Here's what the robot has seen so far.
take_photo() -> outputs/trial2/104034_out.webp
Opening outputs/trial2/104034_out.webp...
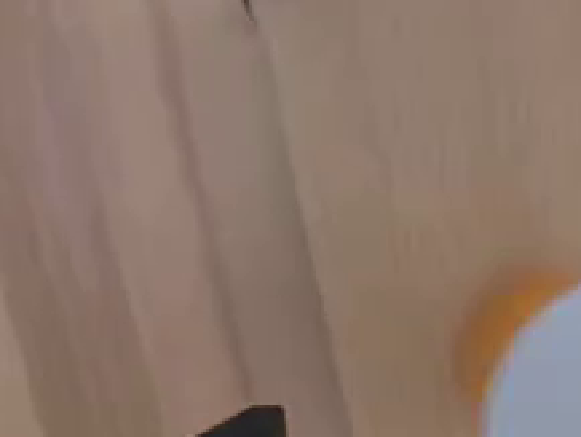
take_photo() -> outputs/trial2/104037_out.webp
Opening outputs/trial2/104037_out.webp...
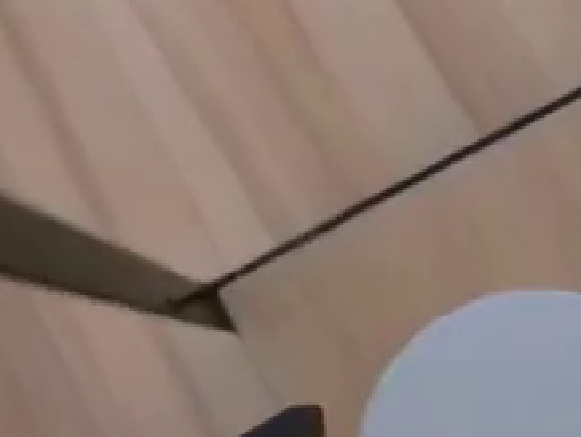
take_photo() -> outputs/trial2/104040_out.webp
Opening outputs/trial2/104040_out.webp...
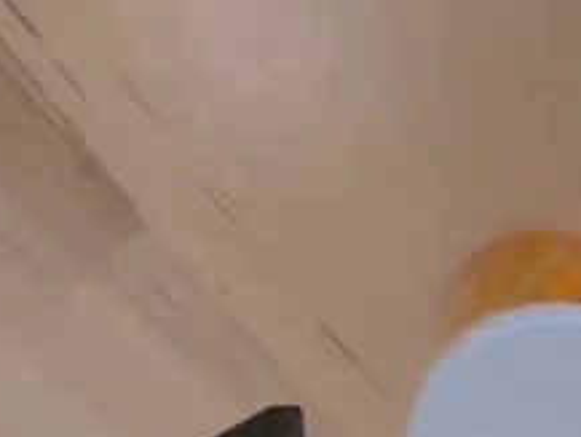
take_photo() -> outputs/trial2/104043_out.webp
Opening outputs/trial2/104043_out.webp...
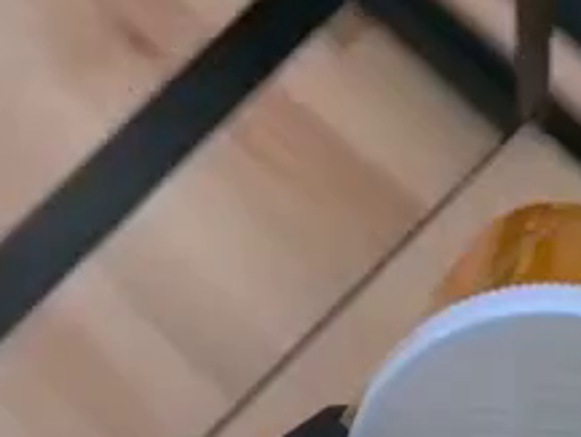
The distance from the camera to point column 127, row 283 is 0.339 m.
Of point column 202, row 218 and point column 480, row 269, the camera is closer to point column 480, row 269.
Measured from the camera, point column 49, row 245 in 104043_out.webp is 0.139 m away.
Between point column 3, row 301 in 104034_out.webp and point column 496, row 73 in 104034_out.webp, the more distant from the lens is point column 3, row 301 in 104034_out.webp.
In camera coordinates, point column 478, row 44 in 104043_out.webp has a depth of 0.307 m.
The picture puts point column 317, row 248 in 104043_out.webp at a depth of 0.320 m.
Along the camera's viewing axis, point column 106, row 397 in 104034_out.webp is 0.225 m out.
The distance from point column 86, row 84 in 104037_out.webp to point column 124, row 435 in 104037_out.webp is 0.091 m.
